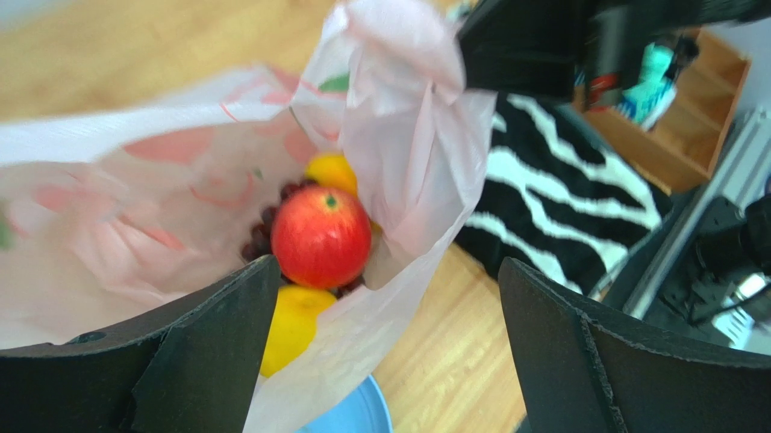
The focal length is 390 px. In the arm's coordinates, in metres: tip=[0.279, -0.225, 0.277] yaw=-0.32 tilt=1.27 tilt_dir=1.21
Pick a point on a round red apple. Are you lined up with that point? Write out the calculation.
Round red apple: pixel (322, 232)
Spot straight below the gripper: (364, 311)
Gap right in the picture ≈ -0.030 m
Gap up in the picture ≈ 0.062 m
Picture right, in the arm's axes = (cos(yaw), sin(yaw)) = (cos(-0.32), sin(-0.32)) = (0.949, -0.315)
Picture up, in the arm's axes = (-sin(yaw), cos(yaw)) = (0.315, 0.949)
Move = gap right · picture right + gap up · picture up = -0.030 · (0.949, -0.315) + 0.062 · (0.315, 0.949) = (-0.009, 0.068) m
Target = tip + move = (0.279, -0.225) + (-0.009, 0.068) = (0.270, -0.157) m
Length of the move = √((-0.009)² + 0.068²) = 0.069 m
Lined up (within 0.02 m)? 0.069 ≥ 0.02, so no
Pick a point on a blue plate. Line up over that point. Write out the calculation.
Blue plate: pixel (359, 415)
Spot straight below the gripper: (364, 311)
Gap right in the picture ≈ 0.013 m
Gap up in the picture ≈ -0.069 m
Picture right, in the arm's axes = (cos(yaw), sin(yaw)) = (cos(-0.32), sin(-0.32)) = (0.949, -0.315)
Picture up, in the arm's axes = (-sin(yaw), cos(yaw)) = (0.315, 0.949)
Move = gap right · picture right + gap up · picture up = 0.013 · (0.949, -0.315) + (-0.069) · (0.315, 0.949) = (-0.009, -0.070) m
Target = tip + move = (0.279, -0.225) + (-0.009, -0.070) = (0.270, -0.295) m
Length of the move = √((-0.009)² + (-0.070)²) = 0.071 m
Lined up before moving (within 0.02 m)? 0.071 ≥ 0.02, so no
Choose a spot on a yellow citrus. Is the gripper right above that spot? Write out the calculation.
Yellow citrus: pixel (301, 301)
Spot straight below the gripper: (364, 311)
Gap right in the picture ≈ -0.042 m
Gap up in the picture ≈ 0.016 m
Picture right, in the arm's axes = (cos(yaw), sin(yaw)) = (cos(-0.32), sin(-0.32)) = (0.949, -0.315)
Picture up, in the arm's axes = (-sin(yaw), cos(yaw)) = (0.315, 0.949)
Move = gap right · picture right + gap up · picture up = -0.042 · (0.949, -0.315) + 0.016 · (0.315, 0.949) = (-0.035, 0.028) m
Target = tip + move = (0.279, -0.225) + (-0.035, 0.028) = (0.244, -0.197) m
Length of the move = √((-0.035)² + 0.028²) = 0.045 m
Lined up (within 0.02 m)? 0.045 ≥ 0.02, so no
